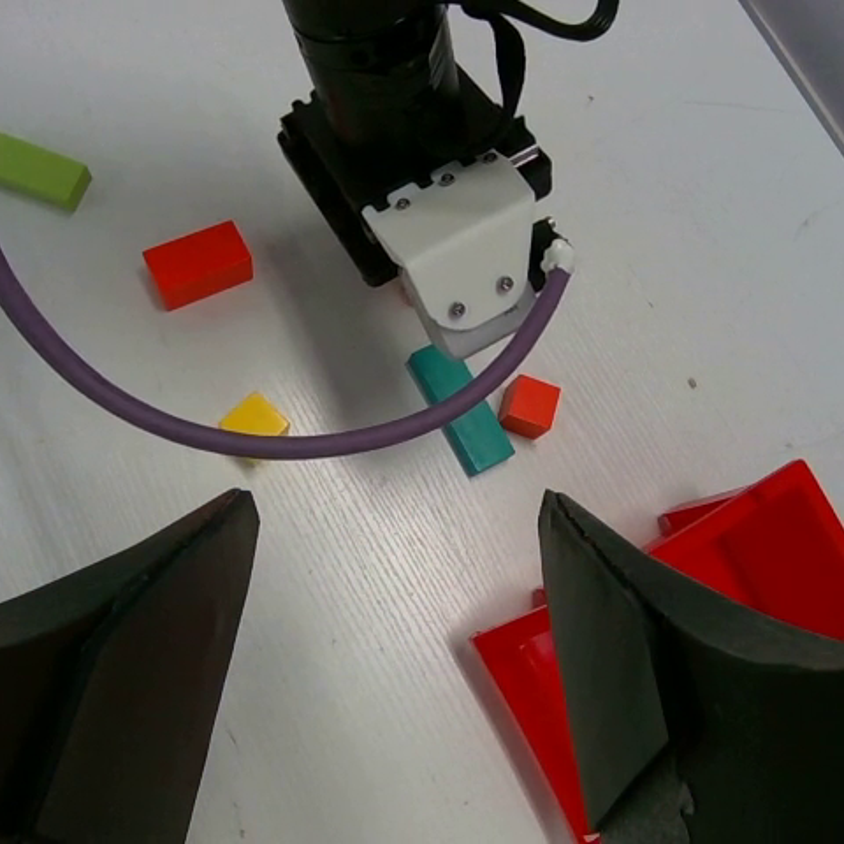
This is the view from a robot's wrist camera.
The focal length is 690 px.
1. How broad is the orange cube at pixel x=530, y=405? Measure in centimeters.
approximately 3 centimeters
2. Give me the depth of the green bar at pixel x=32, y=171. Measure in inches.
approximately 14 inches
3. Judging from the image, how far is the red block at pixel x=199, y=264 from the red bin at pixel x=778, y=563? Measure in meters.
approximately 0.34 meters
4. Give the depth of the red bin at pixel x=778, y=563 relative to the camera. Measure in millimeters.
approximately 361 millimeters
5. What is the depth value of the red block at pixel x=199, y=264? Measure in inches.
approximately 14 inches
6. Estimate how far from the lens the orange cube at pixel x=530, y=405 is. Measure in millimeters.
approximately 371 millimeters
